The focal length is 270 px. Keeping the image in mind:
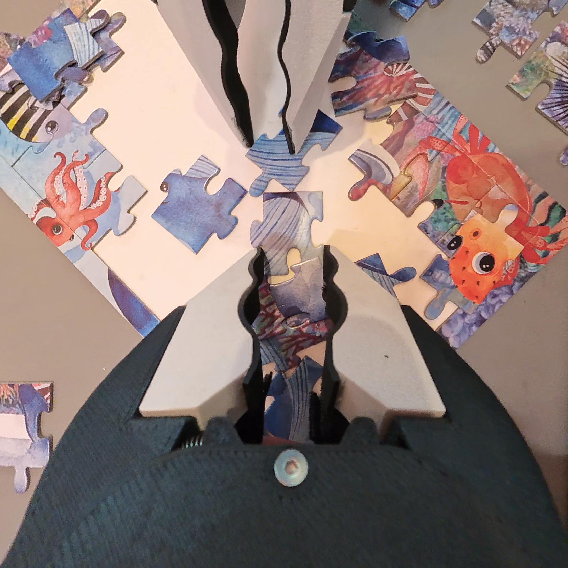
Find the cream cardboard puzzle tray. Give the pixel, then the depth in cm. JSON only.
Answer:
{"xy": [151, 101], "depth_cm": 16.0}

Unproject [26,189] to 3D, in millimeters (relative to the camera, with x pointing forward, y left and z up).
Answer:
(165, 150, 56)

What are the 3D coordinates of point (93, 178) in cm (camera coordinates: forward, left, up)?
(16.2, 11.0, 6.2)

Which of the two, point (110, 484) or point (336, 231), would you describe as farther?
point (336, 231)

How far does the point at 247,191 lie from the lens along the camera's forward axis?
0.511 feet

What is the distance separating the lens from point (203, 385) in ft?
0.23

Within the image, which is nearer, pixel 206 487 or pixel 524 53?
pixel 206 487

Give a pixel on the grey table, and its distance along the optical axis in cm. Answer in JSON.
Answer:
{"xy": [21, 305], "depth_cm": 16.5}

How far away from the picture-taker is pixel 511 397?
0.476ft

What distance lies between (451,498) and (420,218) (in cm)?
13.6

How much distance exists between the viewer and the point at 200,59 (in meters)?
0.11

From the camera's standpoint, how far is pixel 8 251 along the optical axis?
166 millimetres

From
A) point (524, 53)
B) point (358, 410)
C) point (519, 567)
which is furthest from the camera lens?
point (524, 53)

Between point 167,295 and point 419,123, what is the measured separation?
17.3 cm

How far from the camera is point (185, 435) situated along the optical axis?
0.06 metres

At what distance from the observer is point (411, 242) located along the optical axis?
0.15 m

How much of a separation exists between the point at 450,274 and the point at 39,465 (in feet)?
0.84

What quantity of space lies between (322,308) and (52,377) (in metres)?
0.16

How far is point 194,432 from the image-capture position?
6.5cm
